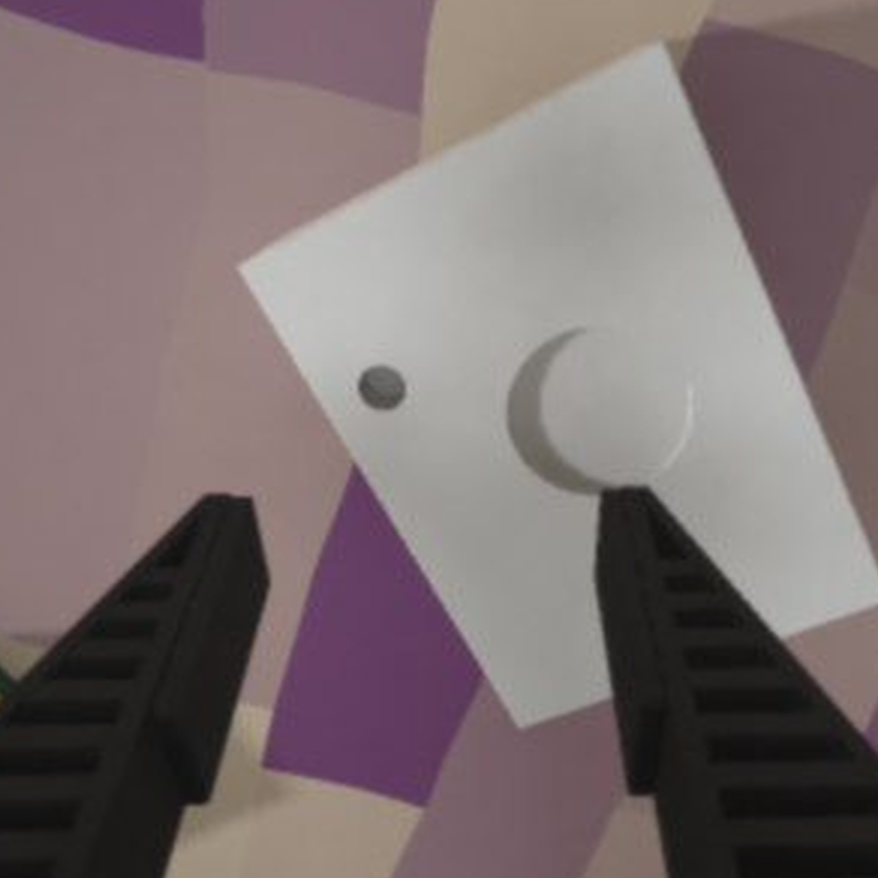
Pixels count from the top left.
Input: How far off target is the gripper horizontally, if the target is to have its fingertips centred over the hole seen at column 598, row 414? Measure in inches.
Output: 1 in
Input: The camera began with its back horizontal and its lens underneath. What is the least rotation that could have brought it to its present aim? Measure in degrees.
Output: 26°
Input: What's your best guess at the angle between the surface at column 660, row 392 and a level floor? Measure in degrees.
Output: 0°
